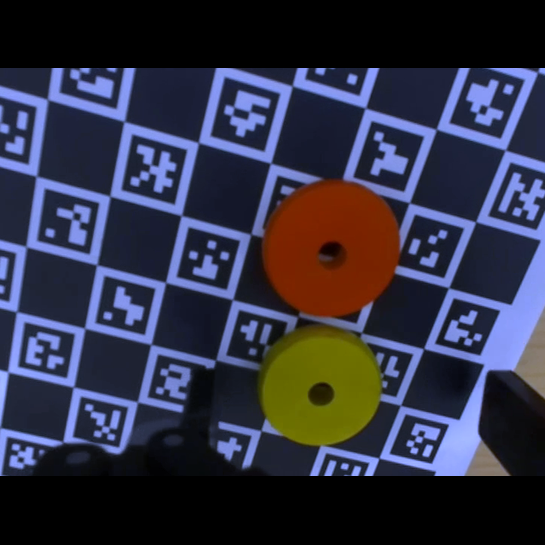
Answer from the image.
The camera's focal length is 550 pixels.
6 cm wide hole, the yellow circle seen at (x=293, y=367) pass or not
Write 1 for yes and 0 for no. 1
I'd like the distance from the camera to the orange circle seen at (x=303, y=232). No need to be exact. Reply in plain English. The z-distance from the camera to the orange circle seen at (x=303, y=232) is 15 cm.
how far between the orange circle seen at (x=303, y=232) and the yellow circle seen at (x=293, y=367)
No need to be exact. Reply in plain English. The distance separating the orange circle seen at (x=303, y=232) and the yellow circle seen at (x=293, y=367) is roughly 4 cm.
